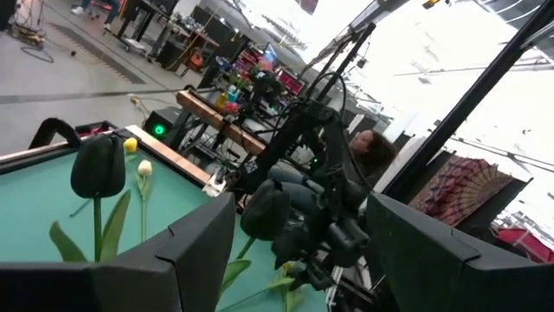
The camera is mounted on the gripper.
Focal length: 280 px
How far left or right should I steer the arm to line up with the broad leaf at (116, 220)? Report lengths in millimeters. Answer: 136 millimeters to the left
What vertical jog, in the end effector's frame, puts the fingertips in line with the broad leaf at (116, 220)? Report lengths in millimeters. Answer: 64 millimeters down
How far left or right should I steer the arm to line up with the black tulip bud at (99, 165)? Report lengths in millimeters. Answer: 133 millimeters to the left
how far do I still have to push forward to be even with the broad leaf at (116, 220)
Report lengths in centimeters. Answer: about 9.0 centimeters
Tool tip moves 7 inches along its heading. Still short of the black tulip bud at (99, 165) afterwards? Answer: no
